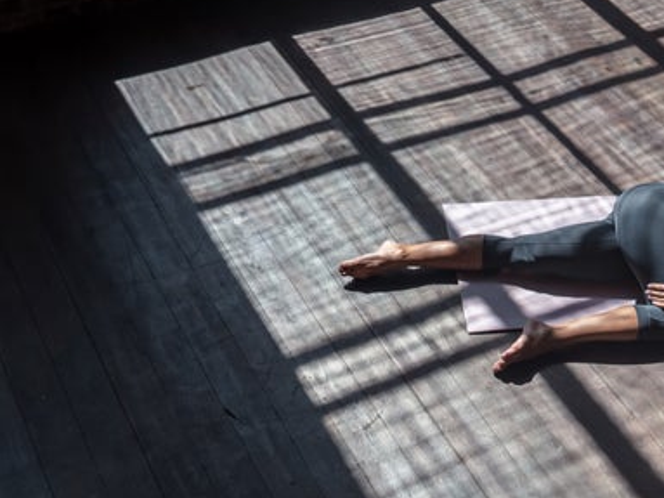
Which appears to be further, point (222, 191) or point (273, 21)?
point (273, 21)

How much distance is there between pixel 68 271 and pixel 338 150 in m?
1.07

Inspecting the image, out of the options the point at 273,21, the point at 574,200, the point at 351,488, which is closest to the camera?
the point at 351,488

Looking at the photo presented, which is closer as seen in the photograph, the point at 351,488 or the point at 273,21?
the point at 351,488

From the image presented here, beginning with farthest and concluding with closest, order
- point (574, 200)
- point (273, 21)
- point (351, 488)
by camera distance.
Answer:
point (273, 21) → point (574, 200) → point (351, 488)

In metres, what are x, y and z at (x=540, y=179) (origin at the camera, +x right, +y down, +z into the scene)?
(0.72, -0.24, 4.76)

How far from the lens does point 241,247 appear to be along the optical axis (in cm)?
448

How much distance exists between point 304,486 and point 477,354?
0.71 m

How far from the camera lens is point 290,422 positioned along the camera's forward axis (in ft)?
12.8

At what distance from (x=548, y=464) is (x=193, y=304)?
1.21m

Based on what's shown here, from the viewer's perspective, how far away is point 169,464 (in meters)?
3.80

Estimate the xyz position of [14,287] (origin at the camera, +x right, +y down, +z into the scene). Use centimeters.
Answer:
(-99, 12, 435)

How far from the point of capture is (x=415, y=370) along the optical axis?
13.3 ft

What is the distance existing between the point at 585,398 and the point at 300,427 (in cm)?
83

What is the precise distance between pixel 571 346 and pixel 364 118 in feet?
4.44

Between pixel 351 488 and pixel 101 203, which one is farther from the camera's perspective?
pixel 101 203

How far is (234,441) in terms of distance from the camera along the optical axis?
386 cm

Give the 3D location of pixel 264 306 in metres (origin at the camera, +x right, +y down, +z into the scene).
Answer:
(-0.21, 0.18, 4.27)

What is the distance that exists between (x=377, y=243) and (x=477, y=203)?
0.40 m

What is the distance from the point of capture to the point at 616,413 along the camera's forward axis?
3913 mm

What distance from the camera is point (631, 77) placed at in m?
5.26

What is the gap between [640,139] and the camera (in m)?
4.94

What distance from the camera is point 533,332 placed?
4.02m
